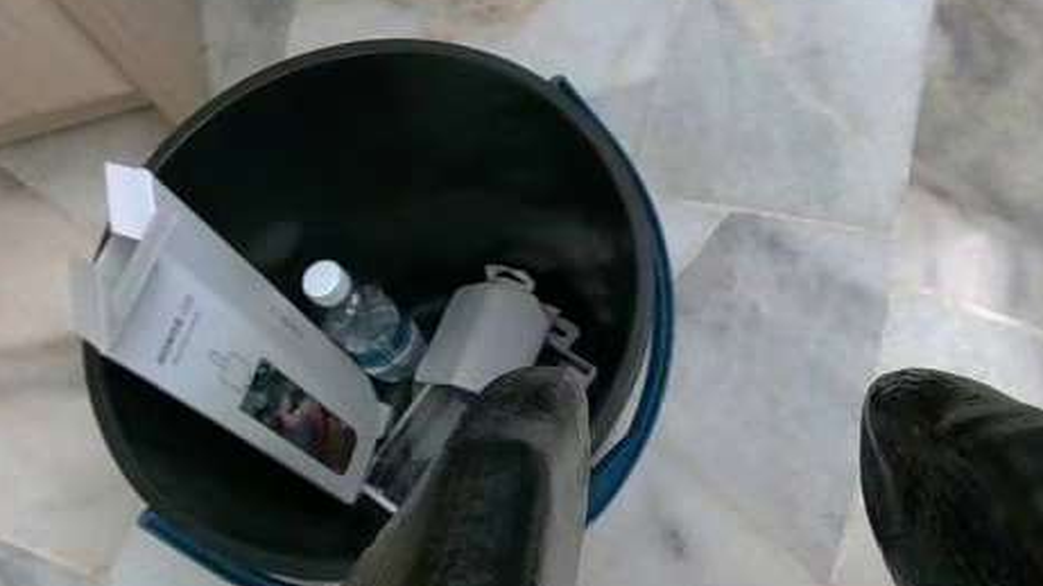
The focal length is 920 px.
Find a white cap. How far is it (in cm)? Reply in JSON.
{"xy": [324, 281], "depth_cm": 62.7}
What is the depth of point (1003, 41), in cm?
82.3
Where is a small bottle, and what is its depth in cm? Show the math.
Position in the image: (363, 320)
Opposite edges: (337, 344), (387, 294)
Span in pixels = √((387 − 337)² + (344 − 294)²) = 71 px
Actual span ≈ 5.1 cm
Depth = focal length × actual span ÷ span in pixels = 920 × 5.1 ÷ 71 = 66.1 cm
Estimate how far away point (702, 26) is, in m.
0.852
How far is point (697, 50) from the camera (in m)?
0.844
